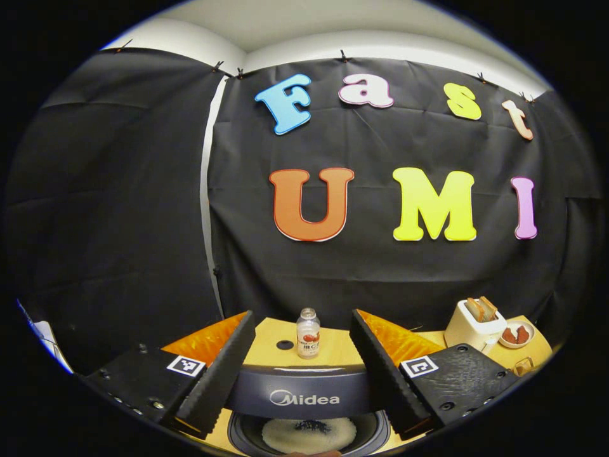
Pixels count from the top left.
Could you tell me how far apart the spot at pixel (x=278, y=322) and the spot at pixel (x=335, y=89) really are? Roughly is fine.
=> about 105 centimetres
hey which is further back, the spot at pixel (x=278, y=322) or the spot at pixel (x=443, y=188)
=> the spot at pixel (x=278, y=322)
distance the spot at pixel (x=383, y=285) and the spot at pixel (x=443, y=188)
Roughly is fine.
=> about 44 centimetres
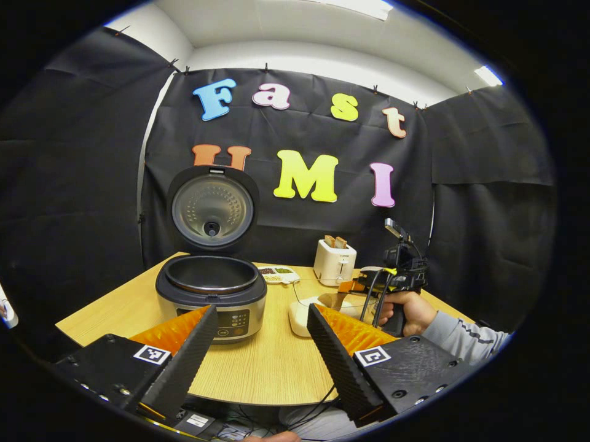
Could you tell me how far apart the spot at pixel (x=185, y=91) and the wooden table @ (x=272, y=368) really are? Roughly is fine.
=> about 142 centimetres
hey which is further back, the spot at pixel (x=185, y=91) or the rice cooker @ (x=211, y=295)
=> the spot at pixel (x=185, y=91)
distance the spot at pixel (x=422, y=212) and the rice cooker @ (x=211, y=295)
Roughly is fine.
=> about 116 centimetres
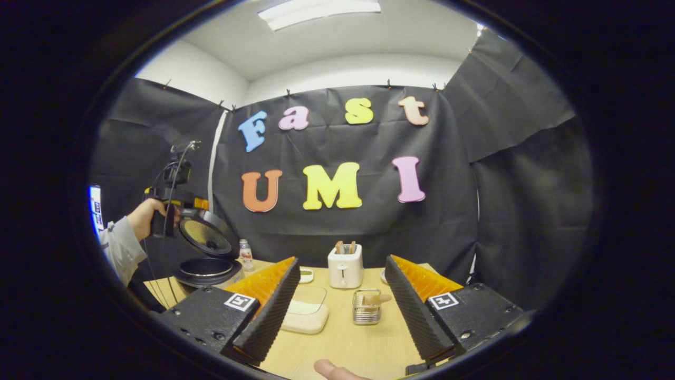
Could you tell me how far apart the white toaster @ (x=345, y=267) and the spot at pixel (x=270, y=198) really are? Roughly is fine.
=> about 71 centimetres
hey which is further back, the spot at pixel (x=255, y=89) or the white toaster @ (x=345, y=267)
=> the spot at pixel (x=255, y=89)
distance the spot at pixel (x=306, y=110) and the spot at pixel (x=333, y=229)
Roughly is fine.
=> about 97 centimetres
